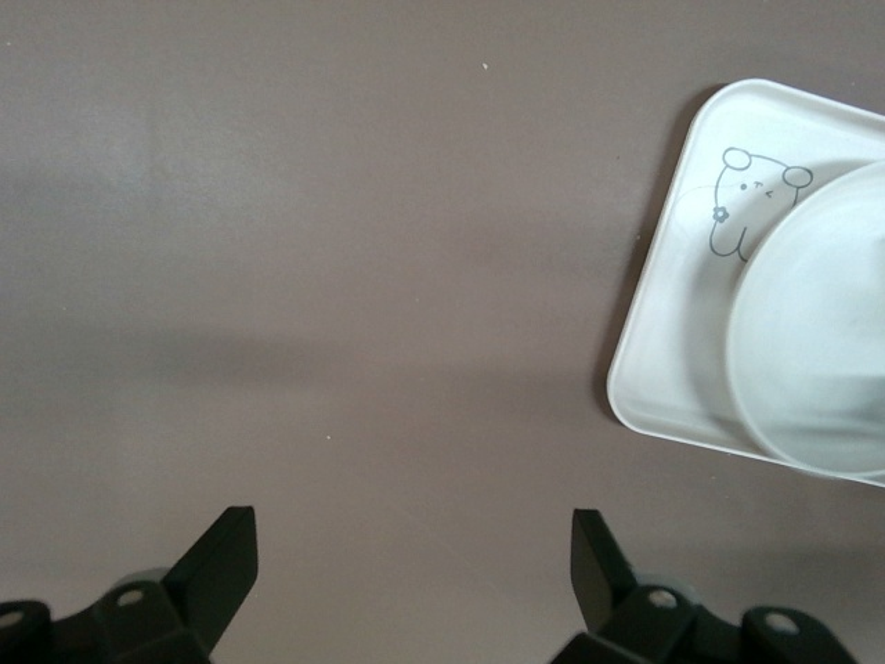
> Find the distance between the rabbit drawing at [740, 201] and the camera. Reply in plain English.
That's 32.9 cm.
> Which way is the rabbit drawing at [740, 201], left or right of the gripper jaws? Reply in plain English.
From what I can see, right.
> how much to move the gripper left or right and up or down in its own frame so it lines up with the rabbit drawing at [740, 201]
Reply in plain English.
It's 19.1 cm right and 13.2 cm up in the gripper's frame.
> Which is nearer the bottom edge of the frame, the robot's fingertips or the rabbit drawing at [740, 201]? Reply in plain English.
The robot's fingertips are nearer the bottom of the frame than the rabbit drawing at [740, 201].
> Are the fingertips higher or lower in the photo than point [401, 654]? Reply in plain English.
The fingertips are higher in the photo.
